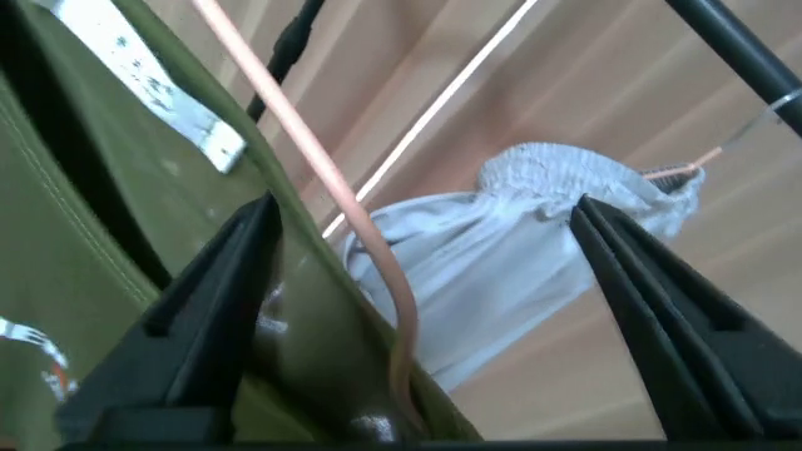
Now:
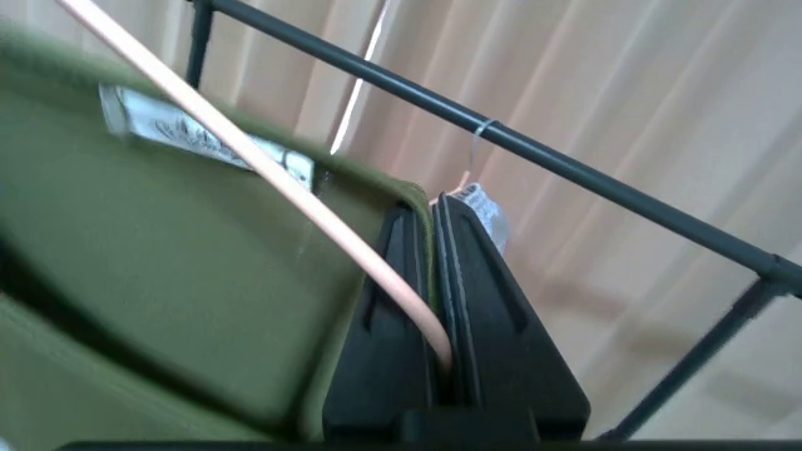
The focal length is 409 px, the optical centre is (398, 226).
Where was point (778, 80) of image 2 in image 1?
out of view
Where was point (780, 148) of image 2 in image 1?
out of view
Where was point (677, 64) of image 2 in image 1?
out of view
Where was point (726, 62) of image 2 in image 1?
out of view
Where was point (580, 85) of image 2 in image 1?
out of view
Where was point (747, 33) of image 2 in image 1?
out of view
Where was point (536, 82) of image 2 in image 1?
out of view
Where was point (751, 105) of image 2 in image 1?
out of view
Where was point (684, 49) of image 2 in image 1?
out of view
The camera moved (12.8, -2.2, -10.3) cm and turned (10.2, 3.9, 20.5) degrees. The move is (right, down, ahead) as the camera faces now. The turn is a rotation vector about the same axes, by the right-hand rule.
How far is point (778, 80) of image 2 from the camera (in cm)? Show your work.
Match in image 1: out of view, so can't triangulate
Depth by eye ≈ 49.7 cm
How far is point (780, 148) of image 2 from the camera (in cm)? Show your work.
Match in image 1: out of view, so can't triangulate
Depth by eye ≈ 53.1 cm
